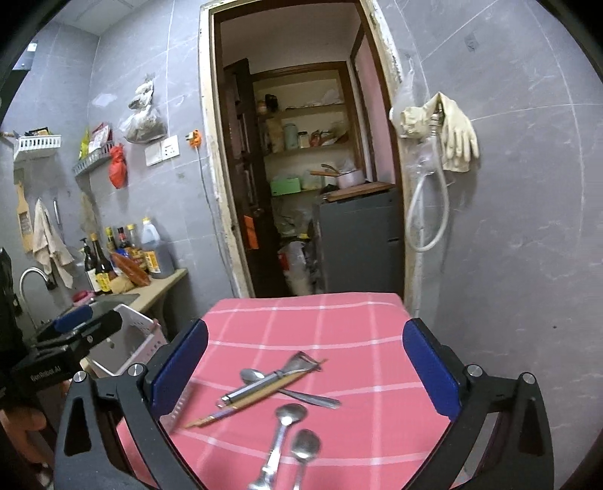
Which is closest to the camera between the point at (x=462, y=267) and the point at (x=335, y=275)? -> the point at (x=462, y=267)
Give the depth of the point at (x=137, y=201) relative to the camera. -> ~81.1 centimetres
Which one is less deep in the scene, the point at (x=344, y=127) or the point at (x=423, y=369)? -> the point at (x=423, y=369)
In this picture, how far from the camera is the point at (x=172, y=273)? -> ~85.1 centimetres
